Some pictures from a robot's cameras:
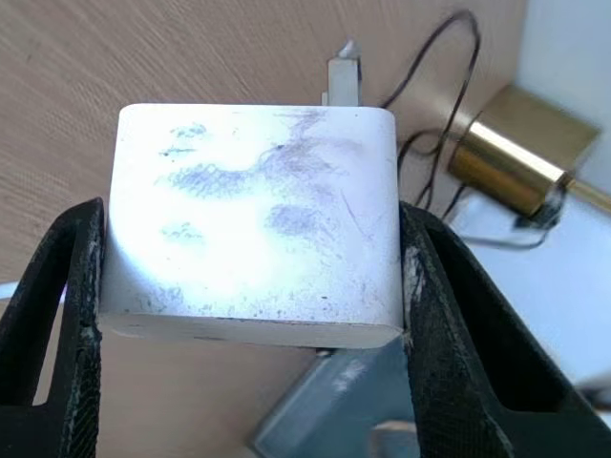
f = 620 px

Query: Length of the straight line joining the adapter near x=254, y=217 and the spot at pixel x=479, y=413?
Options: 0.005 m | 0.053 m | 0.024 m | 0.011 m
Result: 0.053 m
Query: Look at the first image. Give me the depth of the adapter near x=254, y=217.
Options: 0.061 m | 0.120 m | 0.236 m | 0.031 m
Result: 0.120 m
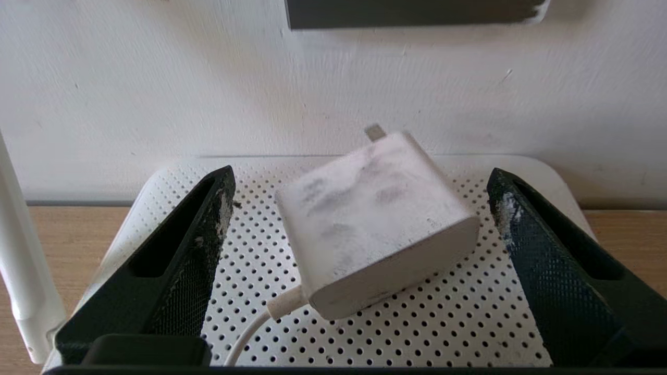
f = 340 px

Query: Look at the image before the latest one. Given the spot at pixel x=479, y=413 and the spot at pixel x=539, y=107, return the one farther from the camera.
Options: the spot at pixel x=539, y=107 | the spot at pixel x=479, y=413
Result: the spot at pixel x=539, y=107
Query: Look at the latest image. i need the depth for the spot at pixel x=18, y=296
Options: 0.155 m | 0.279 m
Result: 0.155 m
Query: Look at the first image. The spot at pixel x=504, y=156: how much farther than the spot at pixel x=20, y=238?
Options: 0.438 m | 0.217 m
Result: 0.438 m
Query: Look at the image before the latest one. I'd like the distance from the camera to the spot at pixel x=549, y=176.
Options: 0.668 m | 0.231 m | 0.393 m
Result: 0.668 m
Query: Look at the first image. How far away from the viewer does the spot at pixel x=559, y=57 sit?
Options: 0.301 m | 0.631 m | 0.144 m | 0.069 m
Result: 0.631 m
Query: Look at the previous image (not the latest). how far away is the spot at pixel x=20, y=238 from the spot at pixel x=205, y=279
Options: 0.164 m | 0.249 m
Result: 0.164 m
